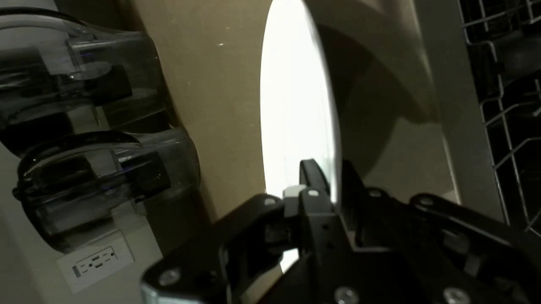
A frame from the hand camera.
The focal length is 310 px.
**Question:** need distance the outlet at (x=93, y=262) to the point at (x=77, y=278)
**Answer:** 3.8 cm.

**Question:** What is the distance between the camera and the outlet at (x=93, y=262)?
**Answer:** 62.3 cm.

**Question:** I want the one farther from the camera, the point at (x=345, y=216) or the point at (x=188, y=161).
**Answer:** The point at (x=188, y=161).

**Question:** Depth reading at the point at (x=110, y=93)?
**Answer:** 53.1 cm.

